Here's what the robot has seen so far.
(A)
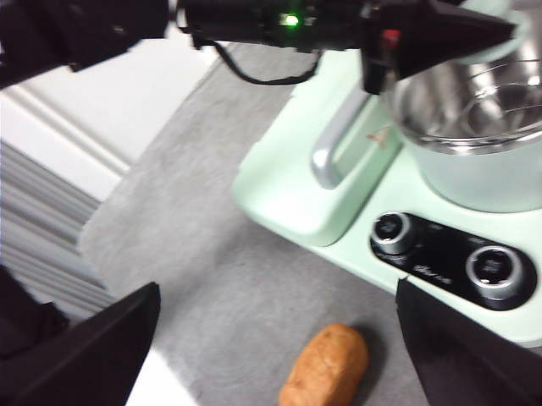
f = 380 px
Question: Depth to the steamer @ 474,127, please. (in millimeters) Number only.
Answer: 312

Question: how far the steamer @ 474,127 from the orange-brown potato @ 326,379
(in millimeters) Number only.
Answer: 239

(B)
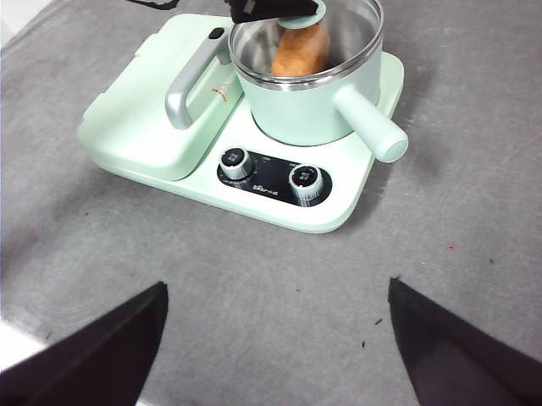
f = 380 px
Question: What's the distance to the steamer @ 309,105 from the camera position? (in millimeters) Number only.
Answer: 366

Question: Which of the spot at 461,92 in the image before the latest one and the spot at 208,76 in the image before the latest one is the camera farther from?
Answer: spot at 208,76 in the image before the latest one

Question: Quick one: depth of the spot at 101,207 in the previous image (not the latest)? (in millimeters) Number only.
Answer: 843

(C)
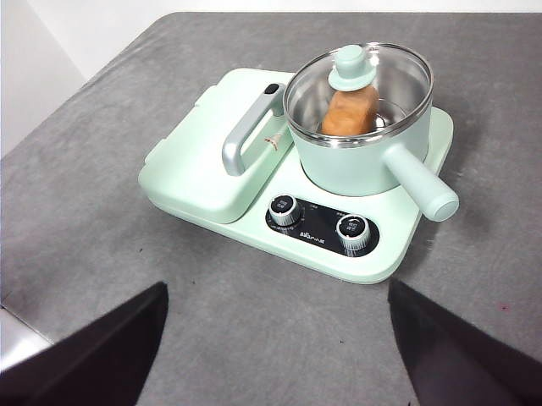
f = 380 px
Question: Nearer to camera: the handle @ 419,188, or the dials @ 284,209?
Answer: handle

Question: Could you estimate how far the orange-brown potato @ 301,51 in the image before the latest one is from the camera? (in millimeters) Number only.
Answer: 382

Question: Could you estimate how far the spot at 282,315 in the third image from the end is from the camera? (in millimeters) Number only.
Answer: 429

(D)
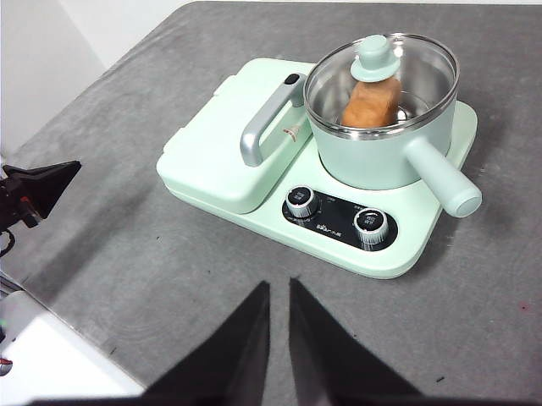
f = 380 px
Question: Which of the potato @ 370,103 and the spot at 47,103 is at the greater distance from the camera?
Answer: spot at 47,103

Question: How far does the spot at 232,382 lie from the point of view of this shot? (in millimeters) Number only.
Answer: 70

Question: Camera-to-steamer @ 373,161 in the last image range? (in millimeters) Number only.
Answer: 386

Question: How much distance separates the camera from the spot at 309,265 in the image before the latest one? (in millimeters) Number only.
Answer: 415

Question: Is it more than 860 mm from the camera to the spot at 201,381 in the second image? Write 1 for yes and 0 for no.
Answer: 0

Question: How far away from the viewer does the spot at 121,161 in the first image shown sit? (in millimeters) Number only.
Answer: 1538

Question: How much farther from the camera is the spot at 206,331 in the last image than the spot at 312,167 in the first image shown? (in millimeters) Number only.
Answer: 81

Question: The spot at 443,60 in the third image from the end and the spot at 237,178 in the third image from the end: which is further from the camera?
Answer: spot at 443,60 in the third image from the end

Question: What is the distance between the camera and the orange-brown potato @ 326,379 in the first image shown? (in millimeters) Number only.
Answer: 315

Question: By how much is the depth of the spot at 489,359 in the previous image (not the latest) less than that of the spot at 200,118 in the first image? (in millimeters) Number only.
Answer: 728

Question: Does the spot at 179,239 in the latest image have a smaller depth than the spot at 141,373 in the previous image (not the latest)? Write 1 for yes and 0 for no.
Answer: 0

